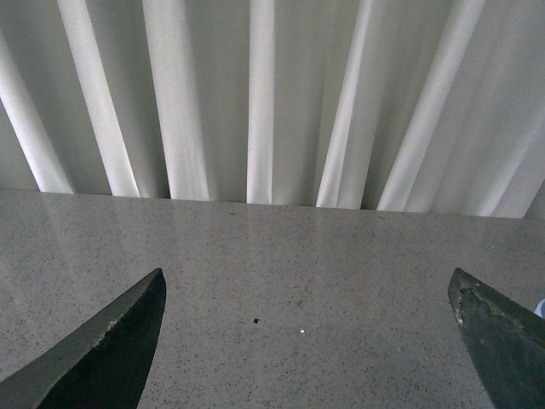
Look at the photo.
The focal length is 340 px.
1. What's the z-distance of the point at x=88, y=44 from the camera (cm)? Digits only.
50.1
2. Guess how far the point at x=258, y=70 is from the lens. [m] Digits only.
0.513
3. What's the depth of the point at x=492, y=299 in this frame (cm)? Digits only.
8.3
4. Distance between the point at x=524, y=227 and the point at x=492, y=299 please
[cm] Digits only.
68.7
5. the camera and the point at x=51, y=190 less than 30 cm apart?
no
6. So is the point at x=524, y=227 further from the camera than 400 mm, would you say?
yes
